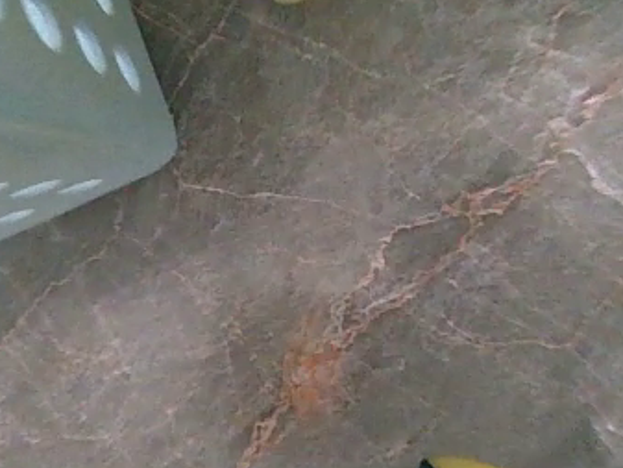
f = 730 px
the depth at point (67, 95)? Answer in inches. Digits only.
3.5
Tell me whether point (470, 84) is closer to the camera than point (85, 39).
no
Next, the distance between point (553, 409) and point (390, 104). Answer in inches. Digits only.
2.4
